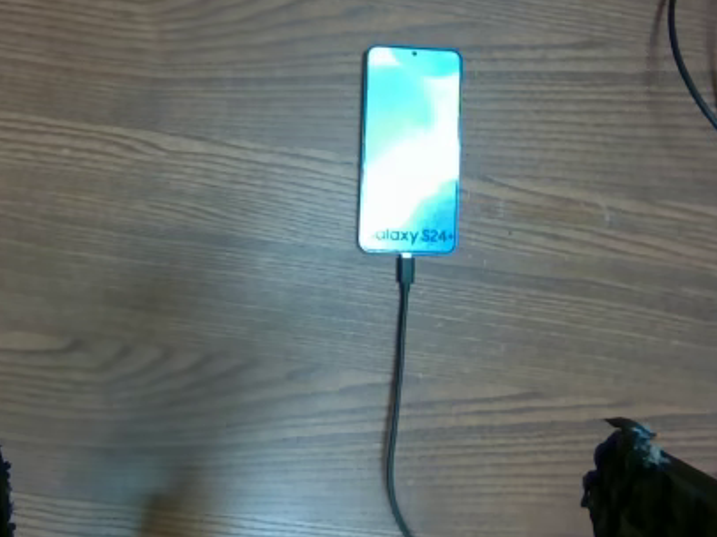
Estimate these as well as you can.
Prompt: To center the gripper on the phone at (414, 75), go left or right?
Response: right

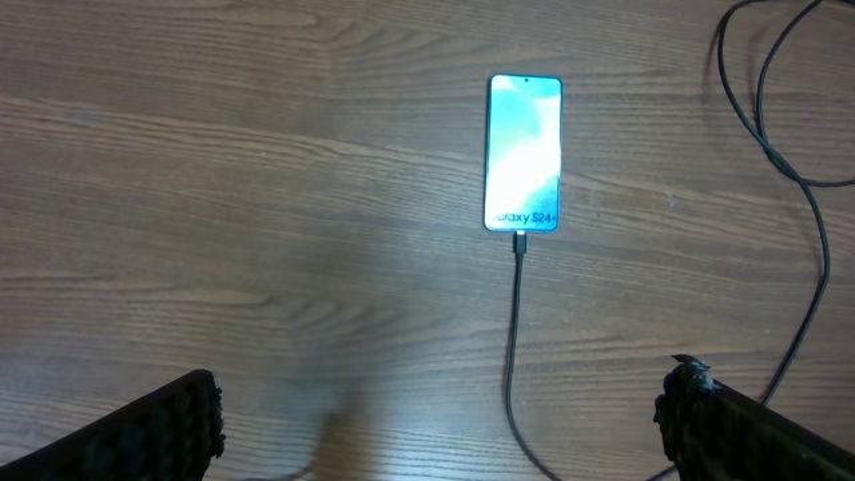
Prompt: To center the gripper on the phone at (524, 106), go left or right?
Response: right

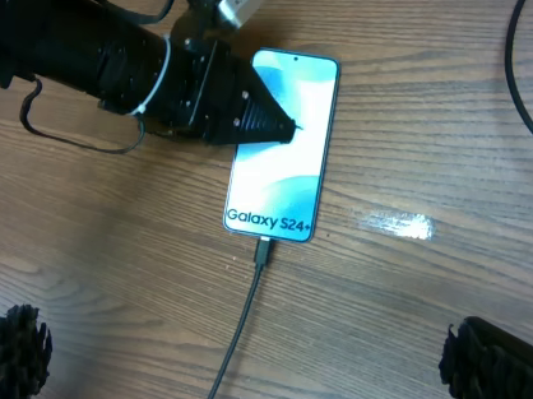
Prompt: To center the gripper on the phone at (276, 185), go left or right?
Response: right

